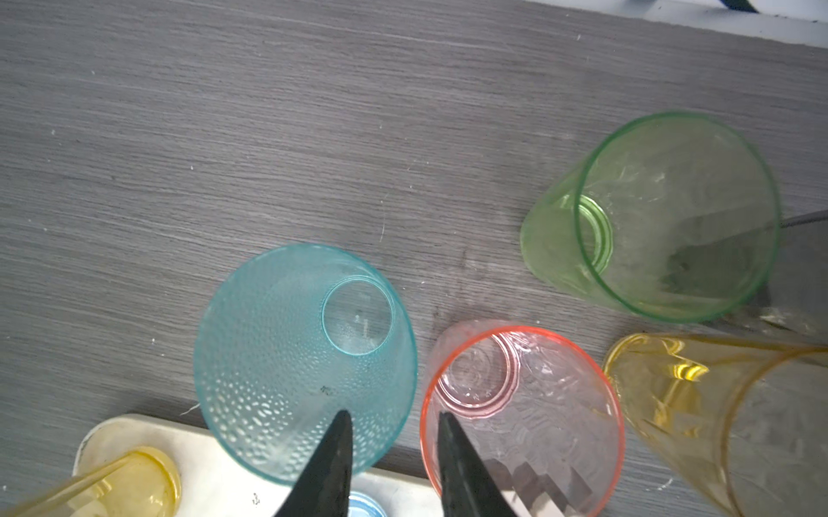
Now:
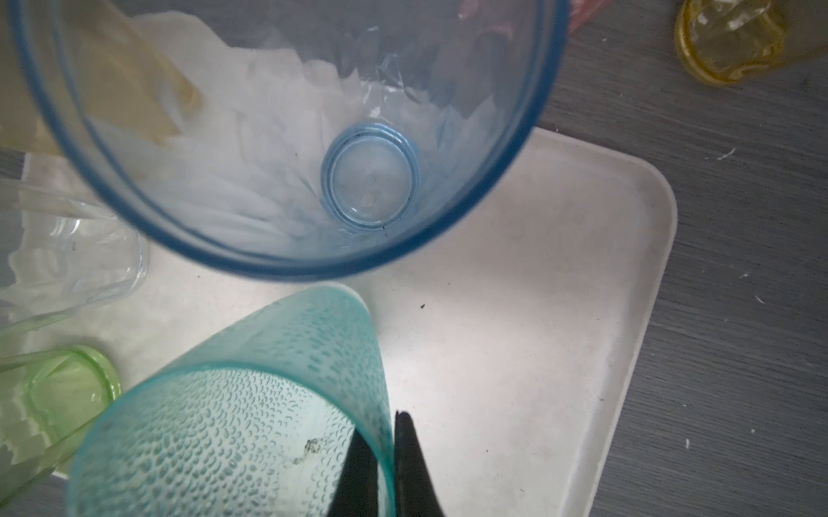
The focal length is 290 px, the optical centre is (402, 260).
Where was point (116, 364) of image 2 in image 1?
out of view
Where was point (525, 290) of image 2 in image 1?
out of view
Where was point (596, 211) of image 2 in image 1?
out of view
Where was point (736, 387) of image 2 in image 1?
out of view
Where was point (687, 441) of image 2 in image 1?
out of view
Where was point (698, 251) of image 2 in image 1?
out of view
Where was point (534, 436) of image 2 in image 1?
out of view
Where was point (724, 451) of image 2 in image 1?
out of view
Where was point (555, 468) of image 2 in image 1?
out of view
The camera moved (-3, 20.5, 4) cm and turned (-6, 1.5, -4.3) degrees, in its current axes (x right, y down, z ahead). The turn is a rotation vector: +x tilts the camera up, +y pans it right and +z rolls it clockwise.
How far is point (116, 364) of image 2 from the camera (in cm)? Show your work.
Same point in image 1: out of view, so can't triangulate
Depth ≈ 18.7 cm
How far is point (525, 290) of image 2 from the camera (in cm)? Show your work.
Same point in image 1: out of view, so can't triangulate
Depth ≈ 18.2 cm
